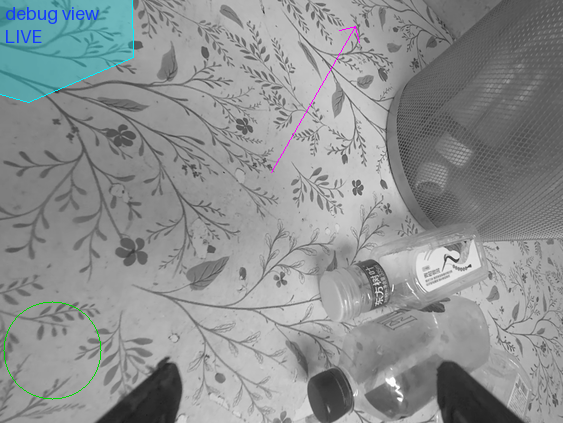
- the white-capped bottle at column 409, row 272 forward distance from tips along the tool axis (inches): 5
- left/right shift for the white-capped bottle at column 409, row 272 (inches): right by 3
